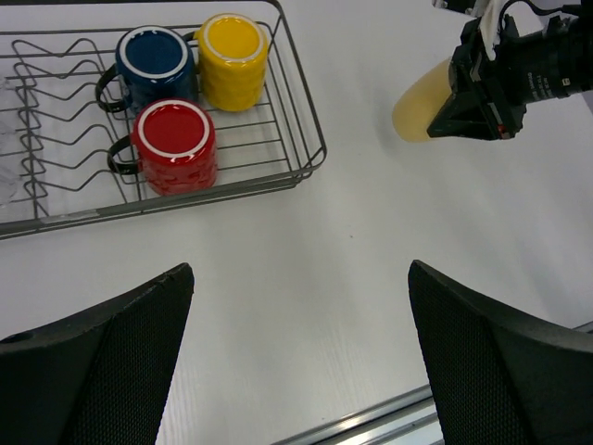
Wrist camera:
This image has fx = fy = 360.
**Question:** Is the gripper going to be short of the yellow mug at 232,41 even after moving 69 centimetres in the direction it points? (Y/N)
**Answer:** N

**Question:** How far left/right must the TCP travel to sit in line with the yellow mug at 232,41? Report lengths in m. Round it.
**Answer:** Left 0.08 metres

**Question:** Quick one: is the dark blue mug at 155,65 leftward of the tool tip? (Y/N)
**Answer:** Y

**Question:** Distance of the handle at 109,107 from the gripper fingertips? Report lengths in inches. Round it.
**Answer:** 16 inches

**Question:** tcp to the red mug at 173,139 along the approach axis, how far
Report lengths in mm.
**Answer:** 219 millimetres

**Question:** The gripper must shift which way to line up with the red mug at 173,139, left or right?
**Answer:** Left

